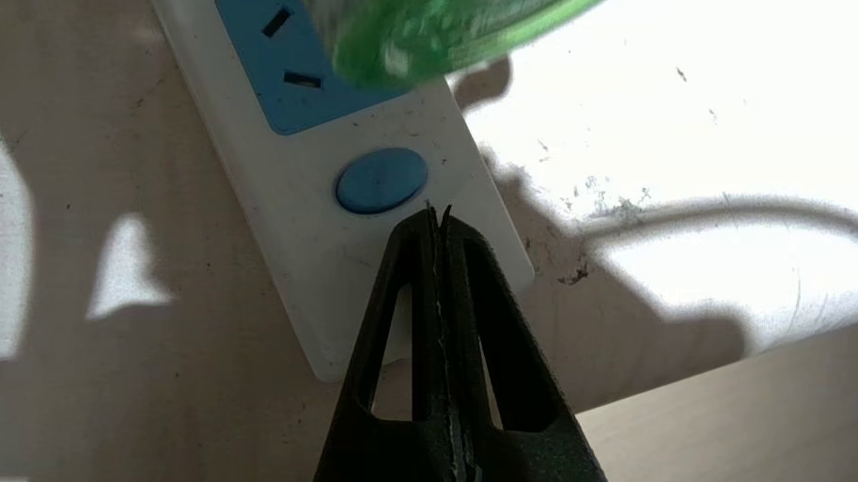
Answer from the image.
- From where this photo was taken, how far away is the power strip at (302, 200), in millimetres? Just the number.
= 137
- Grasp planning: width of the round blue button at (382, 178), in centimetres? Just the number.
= 1.4
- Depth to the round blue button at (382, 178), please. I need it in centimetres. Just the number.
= 14.4
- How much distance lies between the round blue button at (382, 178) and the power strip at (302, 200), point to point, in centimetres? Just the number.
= 2.0
